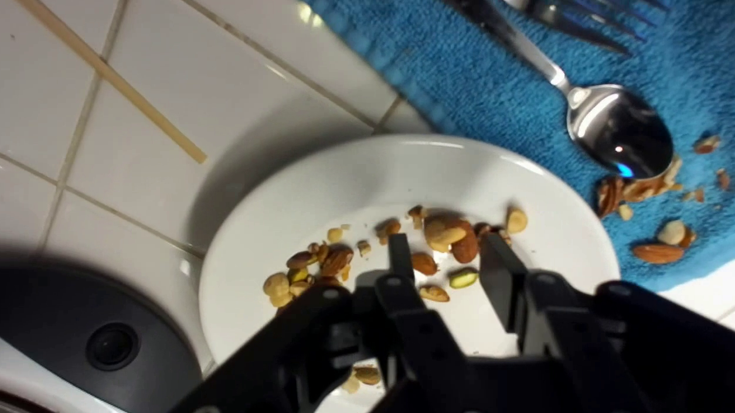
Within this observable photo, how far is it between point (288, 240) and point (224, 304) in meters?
0.05

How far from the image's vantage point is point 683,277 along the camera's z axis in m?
0.22

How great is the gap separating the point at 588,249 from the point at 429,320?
13.3cm

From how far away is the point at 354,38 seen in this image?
170 mm

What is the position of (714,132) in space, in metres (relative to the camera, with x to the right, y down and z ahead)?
(0.151, -0.032, 0.187)

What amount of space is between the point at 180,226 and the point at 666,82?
229 mm

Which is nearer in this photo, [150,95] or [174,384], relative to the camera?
[150,95]

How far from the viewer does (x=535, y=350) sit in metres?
0.11

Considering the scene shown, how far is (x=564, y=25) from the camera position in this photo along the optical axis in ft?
0.54

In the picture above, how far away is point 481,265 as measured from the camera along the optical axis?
6.67 inches

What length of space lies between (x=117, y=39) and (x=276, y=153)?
7.6 cm

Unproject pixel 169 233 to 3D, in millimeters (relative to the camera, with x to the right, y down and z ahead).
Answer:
(-101, 14, 219)

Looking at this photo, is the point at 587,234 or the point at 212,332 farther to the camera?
the point at 212,332

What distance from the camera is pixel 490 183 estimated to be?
18.5 centimetres

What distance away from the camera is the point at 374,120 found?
0.19 meters

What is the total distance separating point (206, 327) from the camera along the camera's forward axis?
0.22m

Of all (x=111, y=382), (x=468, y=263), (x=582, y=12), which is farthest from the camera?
(x=111, y=382)

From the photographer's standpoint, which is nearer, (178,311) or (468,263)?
(468,263)

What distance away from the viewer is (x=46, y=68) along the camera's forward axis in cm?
17.9

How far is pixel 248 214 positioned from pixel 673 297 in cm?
23.0

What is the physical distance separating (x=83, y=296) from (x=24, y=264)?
3.4 cm

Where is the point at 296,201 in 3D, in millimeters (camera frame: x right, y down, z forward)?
(-31, -2, 190)

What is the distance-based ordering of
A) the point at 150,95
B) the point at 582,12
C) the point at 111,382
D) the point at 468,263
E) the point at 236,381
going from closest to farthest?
1. the point at 236,381
2. the point at 582,12
3. the point at 150,95
4. the point at 468,263
5. the point at 111,382
